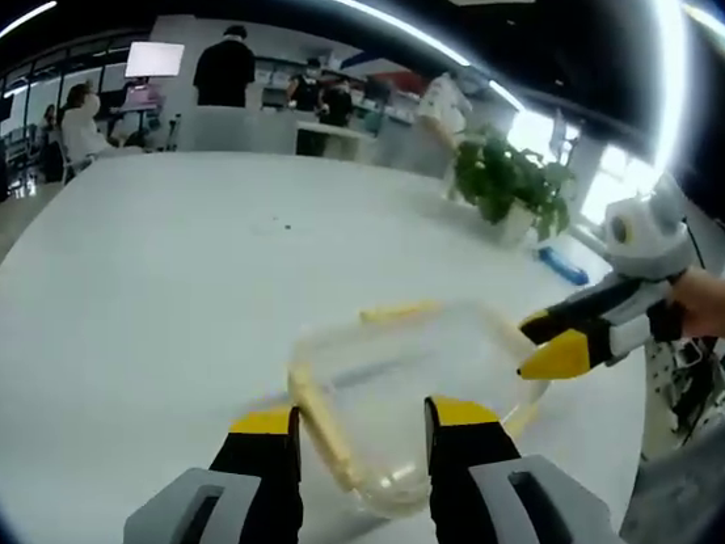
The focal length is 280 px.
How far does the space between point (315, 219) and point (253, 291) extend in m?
0.229

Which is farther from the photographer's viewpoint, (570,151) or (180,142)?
(570,151)

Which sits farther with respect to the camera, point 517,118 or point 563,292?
point 517,118

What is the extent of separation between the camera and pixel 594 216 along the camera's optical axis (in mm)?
3146

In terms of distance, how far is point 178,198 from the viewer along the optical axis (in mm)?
426

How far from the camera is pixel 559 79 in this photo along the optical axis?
2495 millimetres

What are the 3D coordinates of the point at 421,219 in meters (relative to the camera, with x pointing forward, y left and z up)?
(0.637, -0.138, 0.123)

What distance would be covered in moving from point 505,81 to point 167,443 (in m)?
5.299

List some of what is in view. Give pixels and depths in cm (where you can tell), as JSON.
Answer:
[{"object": "white table", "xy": [159, 287], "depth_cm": 24.2}, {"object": "clear plastic food container", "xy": [413, 380]}, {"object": "counter", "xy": [231, 118], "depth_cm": 76.3}, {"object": "potted plant", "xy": [504, 184], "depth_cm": 60.5}]

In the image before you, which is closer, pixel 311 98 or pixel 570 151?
pixel 570 151

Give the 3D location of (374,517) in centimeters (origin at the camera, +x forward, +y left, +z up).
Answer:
(12.8, -0.8, -15.8)

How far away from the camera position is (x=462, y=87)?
1333mm

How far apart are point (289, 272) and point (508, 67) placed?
479.0 cm

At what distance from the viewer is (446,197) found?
910 mm

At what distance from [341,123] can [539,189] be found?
3.674 meters

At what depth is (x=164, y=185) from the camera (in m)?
0.462

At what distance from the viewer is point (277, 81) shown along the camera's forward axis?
11.586 ft

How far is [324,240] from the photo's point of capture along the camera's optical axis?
1.386ft
